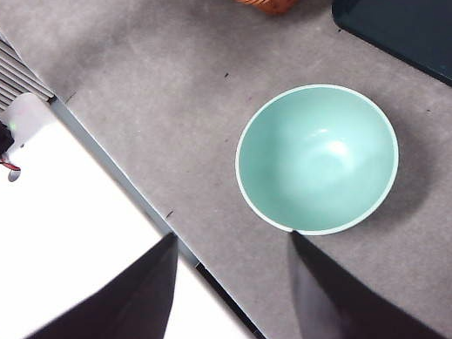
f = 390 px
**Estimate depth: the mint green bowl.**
~0.348 m

